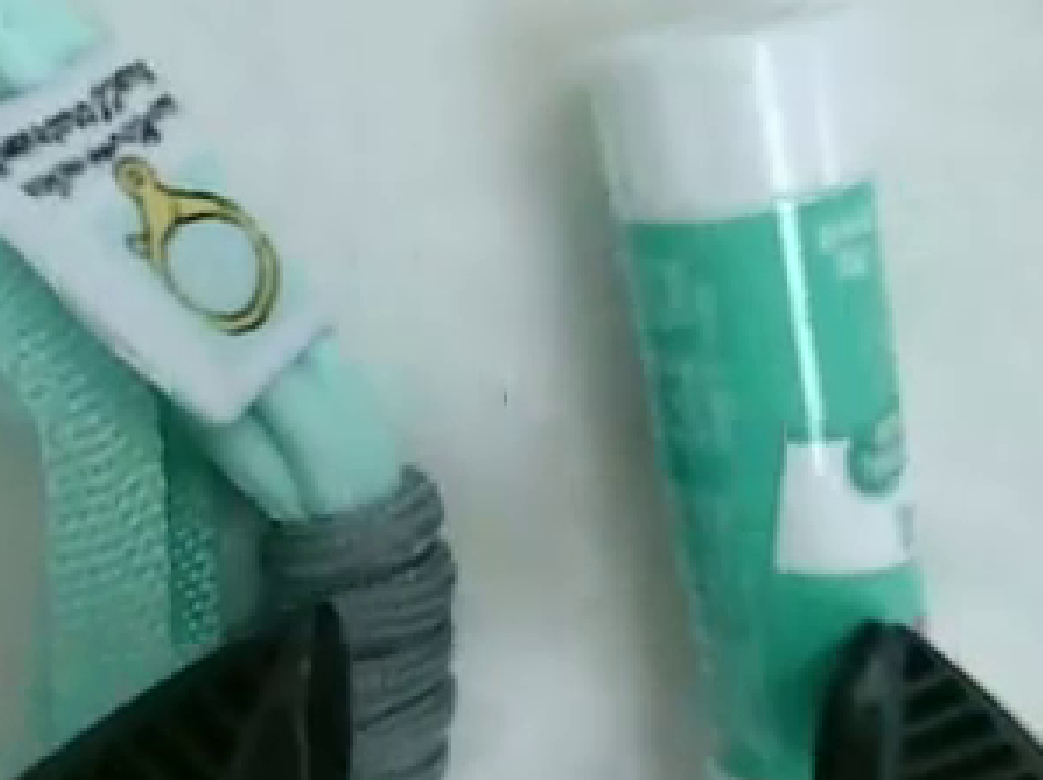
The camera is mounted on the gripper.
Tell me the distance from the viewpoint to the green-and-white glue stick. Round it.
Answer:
5 in.
